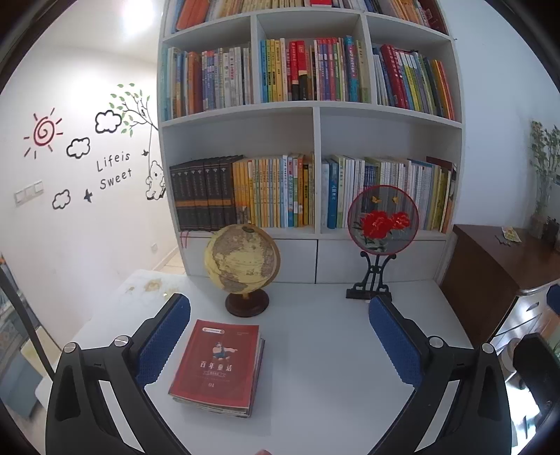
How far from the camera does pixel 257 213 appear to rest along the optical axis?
2.320ft

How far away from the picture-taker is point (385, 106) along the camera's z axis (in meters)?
0.466

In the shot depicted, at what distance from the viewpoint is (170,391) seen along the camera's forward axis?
311 millimetres

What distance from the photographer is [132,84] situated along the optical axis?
131.5cm

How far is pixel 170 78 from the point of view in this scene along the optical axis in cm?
50.1

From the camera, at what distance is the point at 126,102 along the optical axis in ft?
4.354

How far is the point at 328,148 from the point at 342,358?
687 millimetres

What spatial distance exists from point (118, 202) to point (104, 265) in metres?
0.560

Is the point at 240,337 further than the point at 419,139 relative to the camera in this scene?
No

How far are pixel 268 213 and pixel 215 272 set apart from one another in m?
0.276

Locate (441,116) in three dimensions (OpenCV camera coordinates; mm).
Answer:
(509, -365, 448)

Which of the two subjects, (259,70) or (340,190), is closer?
(259,70)

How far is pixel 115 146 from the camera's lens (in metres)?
1.349

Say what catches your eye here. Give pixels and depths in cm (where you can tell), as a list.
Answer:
- globe (243, 261): 50.5 cm
- white bookshelf (315, 116): 51.2 cm
- black stand (374, 293)
- white desk (326, 368): 42.9 cm
- brown wooden cabinet (490, 266)

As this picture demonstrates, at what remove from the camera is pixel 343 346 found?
18.99 inches

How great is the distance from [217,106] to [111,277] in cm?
168.6

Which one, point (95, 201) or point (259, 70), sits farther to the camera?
point (95, 201)

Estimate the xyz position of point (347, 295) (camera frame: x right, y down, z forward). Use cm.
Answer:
(22.7, 20.1, 65.3)
